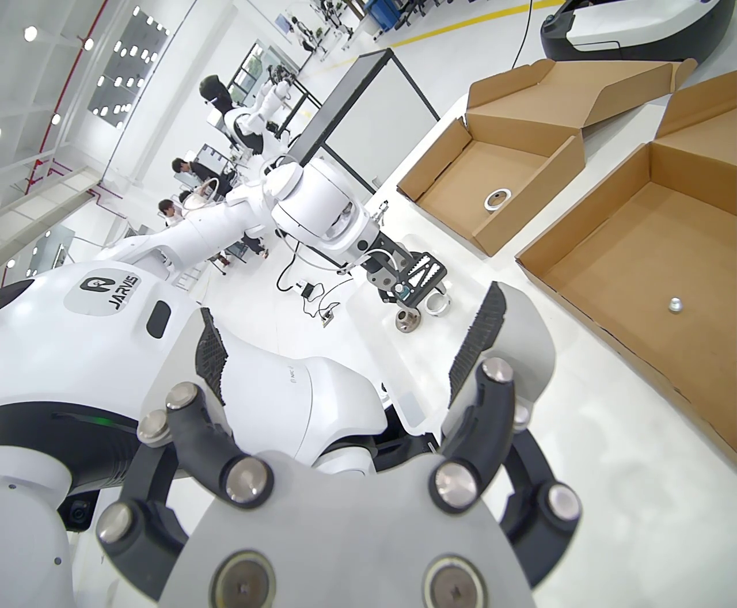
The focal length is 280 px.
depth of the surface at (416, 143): 104cm
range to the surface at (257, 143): 186cm
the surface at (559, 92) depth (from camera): 53cm
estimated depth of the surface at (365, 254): 39cm
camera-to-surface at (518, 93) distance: 61cm
